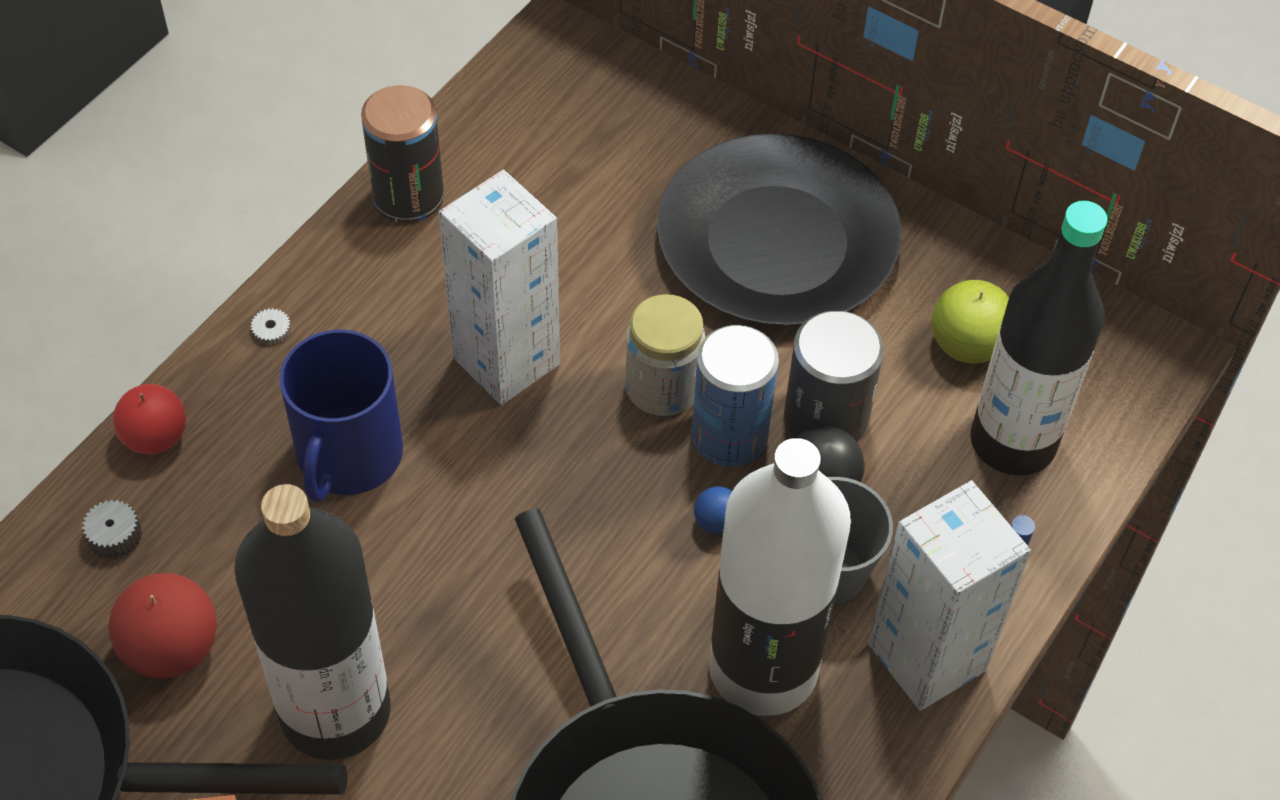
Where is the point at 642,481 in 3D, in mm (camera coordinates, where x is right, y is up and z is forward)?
(2, -69, 1684)

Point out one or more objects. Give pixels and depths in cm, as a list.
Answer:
- bottle (1042, 352): 154.9 cm

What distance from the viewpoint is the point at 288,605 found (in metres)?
1.338

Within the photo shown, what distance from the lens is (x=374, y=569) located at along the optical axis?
5.350 ft

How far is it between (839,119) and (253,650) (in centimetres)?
74.1

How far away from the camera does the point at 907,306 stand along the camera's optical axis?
1.793 m

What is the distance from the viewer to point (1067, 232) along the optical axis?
147.0 cm

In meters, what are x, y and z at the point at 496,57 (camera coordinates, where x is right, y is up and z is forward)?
(-0.141, 0.337, 1.954)

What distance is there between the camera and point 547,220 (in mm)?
1578

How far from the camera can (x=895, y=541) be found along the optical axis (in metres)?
1.461

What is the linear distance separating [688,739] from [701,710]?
3.0 centimetres

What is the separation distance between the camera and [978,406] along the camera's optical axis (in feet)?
5.516

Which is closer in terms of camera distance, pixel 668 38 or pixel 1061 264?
pixel 1061 264

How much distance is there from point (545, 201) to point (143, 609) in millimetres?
561

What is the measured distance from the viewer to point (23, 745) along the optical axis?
1533 millimetres

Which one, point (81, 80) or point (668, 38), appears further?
point (81, 80)

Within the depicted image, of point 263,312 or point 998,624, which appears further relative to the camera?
point 263,312

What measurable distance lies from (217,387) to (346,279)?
0.158m
